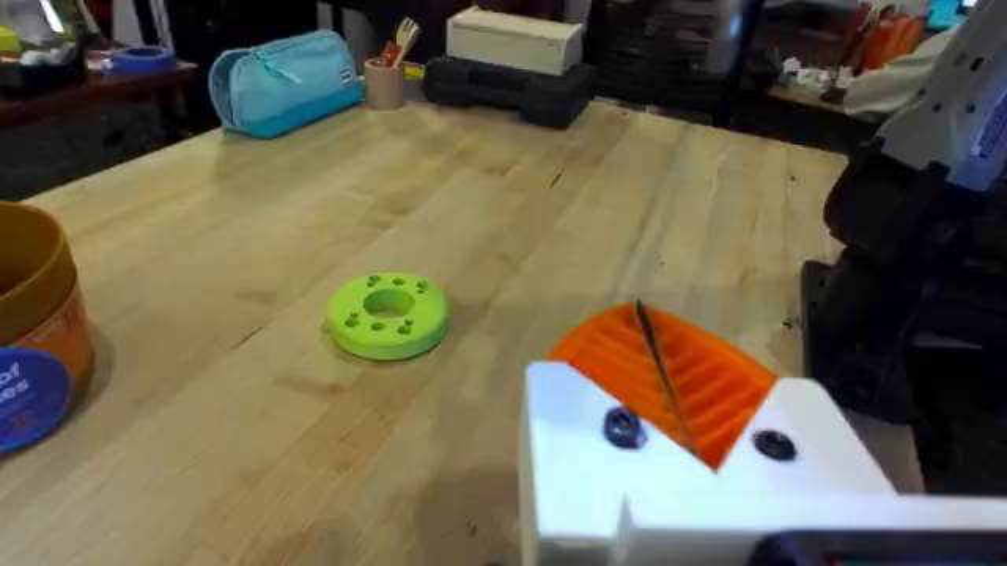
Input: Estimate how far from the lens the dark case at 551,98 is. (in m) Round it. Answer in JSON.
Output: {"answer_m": 0.84}
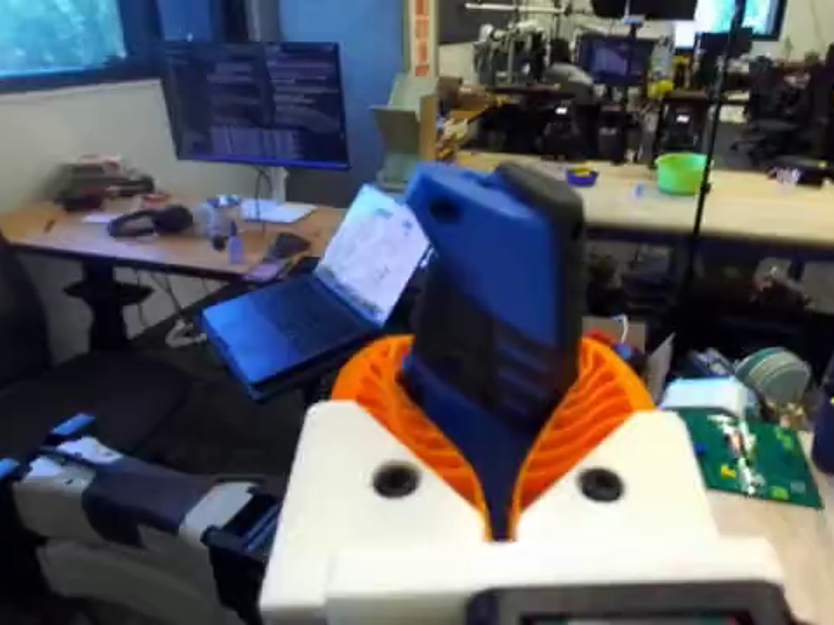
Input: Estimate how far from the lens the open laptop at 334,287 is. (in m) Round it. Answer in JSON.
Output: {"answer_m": 1.26}
